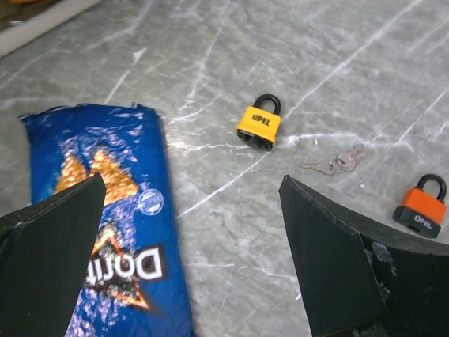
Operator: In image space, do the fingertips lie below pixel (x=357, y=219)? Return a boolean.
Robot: False
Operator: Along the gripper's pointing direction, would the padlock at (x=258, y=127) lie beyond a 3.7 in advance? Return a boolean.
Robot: True
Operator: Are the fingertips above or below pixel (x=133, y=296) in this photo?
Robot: Above
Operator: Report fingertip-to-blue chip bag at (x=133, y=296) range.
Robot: Approx. 9.7 in
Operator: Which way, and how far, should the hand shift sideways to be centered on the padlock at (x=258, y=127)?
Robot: Right 2.8 in
